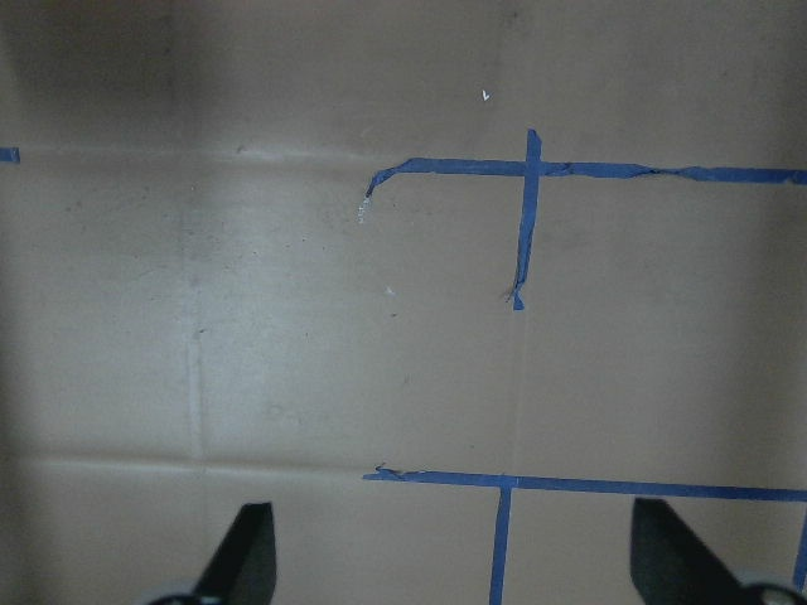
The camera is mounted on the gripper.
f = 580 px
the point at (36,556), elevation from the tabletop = 0.0 centimetres
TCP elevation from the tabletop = 28.0 centimetres
